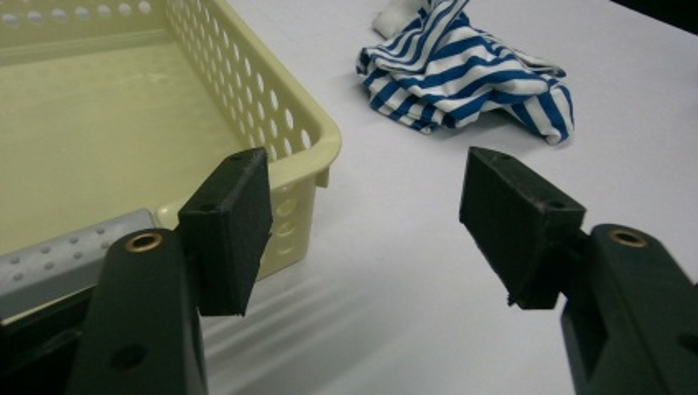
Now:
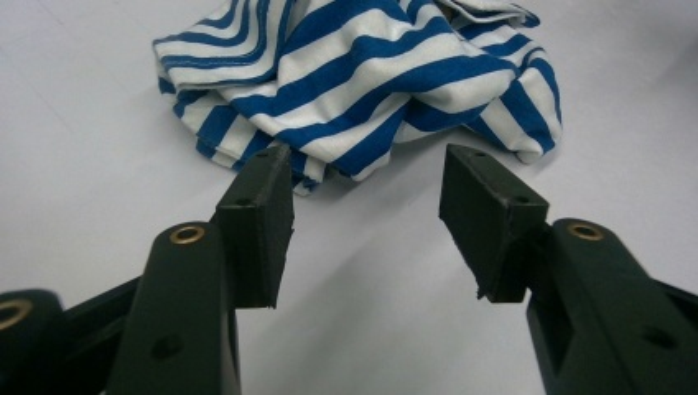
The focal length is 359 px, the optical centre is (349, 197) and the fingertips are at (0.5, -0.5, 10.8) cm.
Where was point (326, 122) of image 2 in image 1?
[447, 96]
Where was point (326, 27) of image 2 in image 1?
[455, 50]
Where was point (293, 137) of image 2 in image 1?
[431, 98]
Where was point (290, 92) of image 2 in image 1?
[431, 79]
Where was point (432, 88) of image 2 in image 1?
[507, 80]
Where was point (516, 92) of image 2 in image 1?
[547, 98]
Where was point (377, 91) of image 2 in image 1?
[478, 81]
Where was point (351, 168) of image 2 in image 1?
[459, 115]
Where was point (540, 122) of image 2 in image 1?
[560, 119]
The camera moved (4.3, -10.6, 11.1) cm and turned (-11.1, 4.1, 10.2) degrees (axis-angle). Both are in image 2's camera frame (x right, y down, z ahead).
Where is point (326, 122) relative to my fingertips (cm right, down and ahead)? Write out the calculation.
Match in image 1: (447, 96)
Lens distortion: small
With the camera's turn undone = (447, 96) rotated by (11.1, -4.1, -10.2) degrees = (400, 3)
Parallax in y = 3 - 122 = -119 px
Pixels from centre = 3 - 197 = -194 px
Depth = (focal length * move down - pixels from centre * move ahead) / parallax = (359 * (-10.6) - (-194) * 11.1) / (-119) = (-3805.4 - (-2153.4)) / (-119) = -1652 / (-119) = 13.9 cm
Right of the camera = (x - centre x) * depth / focal length = (326 - 349) * 13.9 / 359 = -0.9 cm
Down from the camera = (y - centre y) * depth / focal length = (122 - 197) * 13.9 / 359 = -2.9 cm
Offset = (right, down, depth) - fingertips = (-0.9, -2.9, 13.9) - (0.5, -0.5, 10.8) = (-1.4, -2.4, 3.1) cm
If I closed now, would that point be between the fingertips? no
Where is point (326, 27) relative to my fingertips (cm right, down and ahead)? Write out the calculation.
Match in image 1: (455, 50)
Lens distortion: small
With the camera's turn undone = (455, 50) rotated by (11.1, -4.1, -10.2) degrees = (401, -52)
Parallax in y = -52 - 27 = -79 px
Pixels from centre = -52 - 197 = -249 px
Depth = (focal length * move down - pixels from centre * move ahead) / parallax = (359 * (-10.6) - (-249) * 11.1) / (-79) = (-3805.4 - (-2763.9)) / (-79) = -1041.5 / (-79) = 13.2 cm
Right of the camera = (x - centre x) * depth / focal length = (326 - 349) * 13.2 / 359 = -0.8 cm
Down from the camera = (y - centre y) * depth / focal length = (27 - 197) * 13.2 / 359 = -6.3 cm
Offset = (right, down, depth) - fingertips = (-0.8, -6.3, 13.2) - (0.5, -0.5, 10.8) = (-1.3, -5.8, 2.4) cm
If I closed now, would that point be between the fingertips? no
